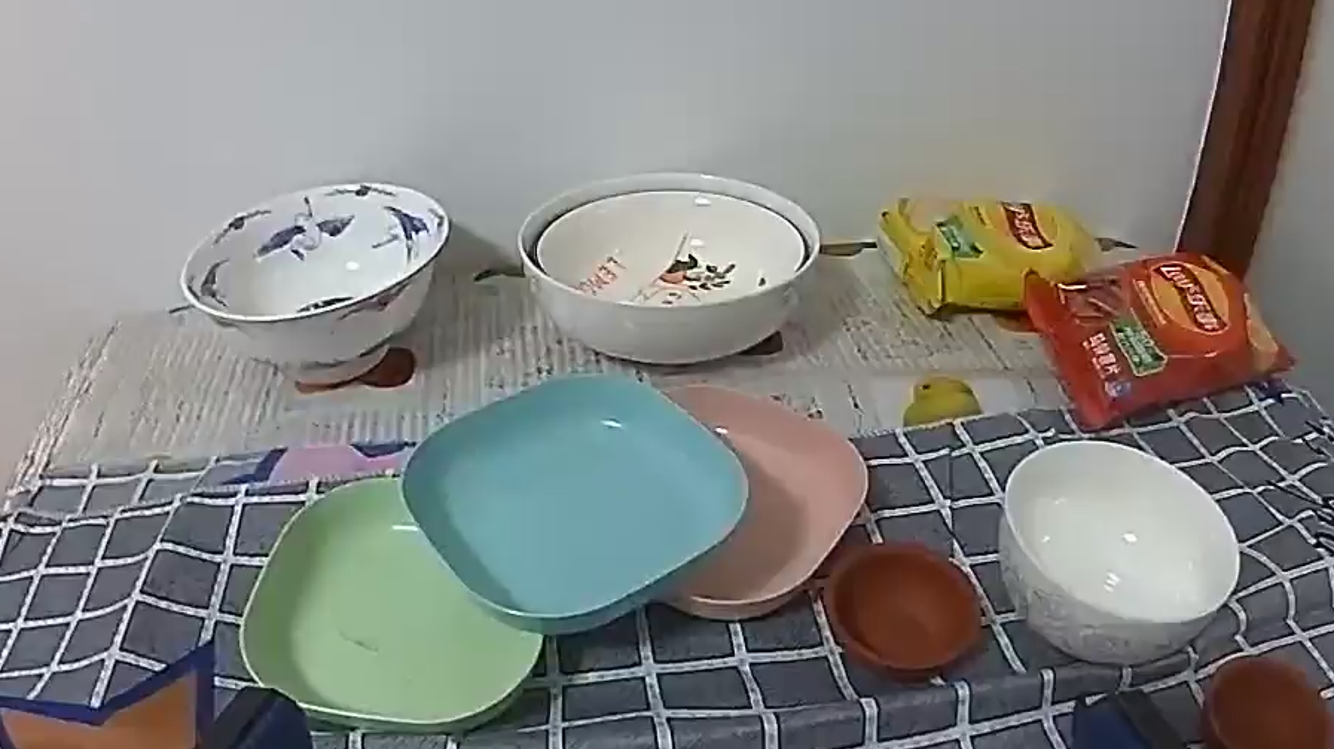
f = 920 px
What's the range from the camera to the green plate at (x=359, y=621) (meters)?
~0.411 meters
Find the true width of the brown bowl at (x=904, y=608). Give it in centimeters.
~7.3 centimeters
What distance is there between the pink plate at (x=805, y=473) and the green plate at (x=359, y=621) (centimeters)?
~24.1 centimeters
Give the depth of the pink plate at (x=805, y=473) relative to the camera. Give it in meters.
~0.485 meters
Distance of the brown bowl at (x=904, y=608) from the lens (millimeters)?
~419 millimeters
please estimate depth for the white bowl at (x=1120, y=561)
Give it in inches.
~16.9 inches
